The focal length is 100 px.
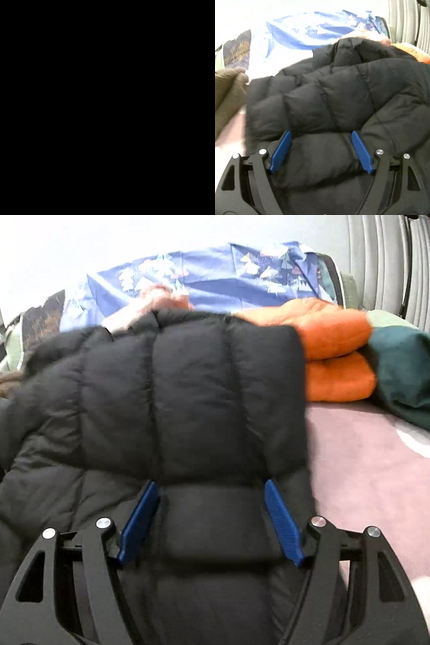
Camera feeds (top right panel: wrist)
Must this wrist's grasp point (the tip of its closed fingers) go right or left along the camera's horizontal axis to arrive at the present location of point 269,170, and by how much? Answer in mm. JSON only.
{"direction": "left", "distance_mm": 35}

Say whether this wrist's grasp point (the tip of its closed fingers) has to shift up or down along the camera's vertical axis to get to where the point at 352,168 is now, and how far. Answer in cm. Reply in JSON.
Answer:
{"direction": "down", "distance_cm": 3.3}

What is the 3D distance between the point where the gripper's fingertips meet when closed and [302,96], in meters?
0.054

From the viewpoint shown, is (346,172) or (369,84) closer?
(346,172)

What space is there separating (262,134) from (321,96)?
98 millimetres

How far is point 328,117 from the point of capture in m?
0.131

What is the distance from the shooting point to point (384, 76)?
0.406ft

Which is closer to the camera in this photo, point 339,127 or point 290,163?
point 290,163

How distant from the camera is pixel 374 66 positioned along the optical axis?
13.1 cm

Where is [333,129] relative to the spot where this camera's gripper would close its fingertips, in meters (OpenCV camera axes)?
(0.016, -0.004, -0.001)

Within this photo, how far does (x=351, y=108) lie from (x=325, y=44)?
83.6 centimetres

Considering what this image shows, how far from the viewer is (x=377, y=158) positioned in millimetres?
62

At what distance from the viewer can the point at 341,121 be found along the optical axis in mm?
130

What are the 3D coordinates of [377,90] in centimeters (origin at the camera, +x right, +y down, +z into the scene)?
(7.7, -2.3, 12.6)

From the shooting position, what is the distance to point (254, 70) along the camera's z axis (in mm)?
596

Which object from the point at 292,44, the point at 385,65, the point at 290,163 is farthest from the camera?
the point at 292,44

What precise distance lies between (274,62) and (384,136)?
2.506 ft

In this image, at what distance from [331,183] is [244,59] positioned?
3.685 ft

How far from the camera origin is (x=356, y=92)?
0.130 metres

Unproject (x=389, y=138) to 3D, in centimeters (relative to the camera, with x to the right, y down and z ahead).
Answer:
(7.9, 3.7, 9.7)

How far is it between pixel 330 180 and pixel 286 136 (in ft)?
0.224

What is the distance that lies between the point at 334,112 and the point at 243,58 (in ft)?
3.589

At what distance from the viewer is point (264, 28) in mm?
625

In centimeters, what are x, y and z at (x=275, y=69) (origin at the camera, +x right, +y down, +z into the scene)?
(-28.4, -23.1, 54.0)

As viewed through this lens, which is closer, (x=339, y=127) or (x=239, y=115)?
(x=339, y=127)

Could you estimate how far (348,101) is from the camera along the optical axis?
13.0cm

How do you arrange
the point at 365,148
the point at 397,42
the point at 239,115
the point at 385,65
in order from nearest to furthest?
the point at 365,148, the point at 385,65, the point at 239,115, the point at 397,42
